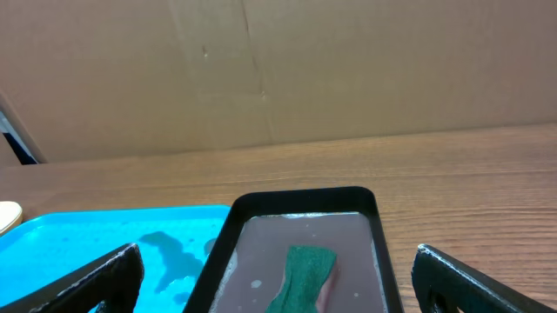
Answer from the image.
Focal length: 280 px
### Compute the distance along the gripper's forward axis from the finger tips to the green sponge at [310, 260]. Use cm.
14.8

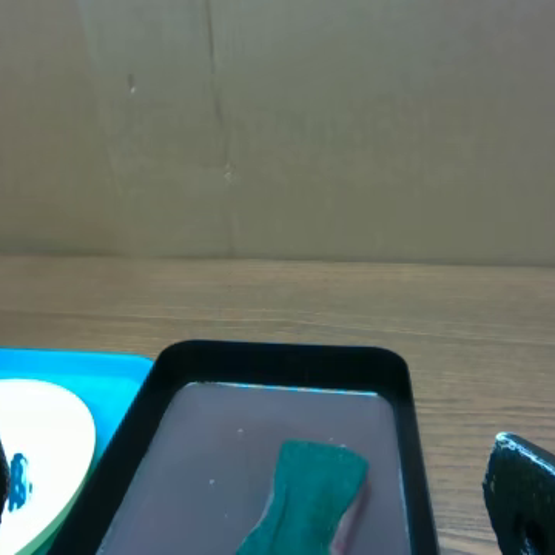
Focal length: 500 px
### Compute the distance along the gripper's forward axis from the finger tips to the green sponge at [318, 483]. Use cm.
14.4

